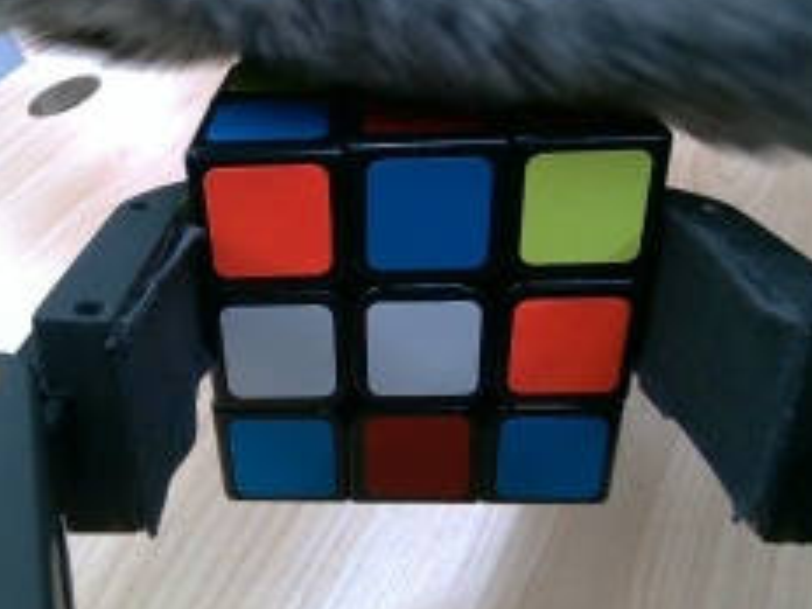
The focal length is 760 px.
**Question:** Does the multicoloured puzzle cube seen at (418, 316) stretch wider than 10 cm?
1) Yes 2) No
**Answer:** 2)

**Question:** Estimate depth: the multicoloured puzzle cube seen at (418, 316).
1) 97 cm 2) 10 cm 3) 45 cm 4) 21 cm
**Answer:** 2)

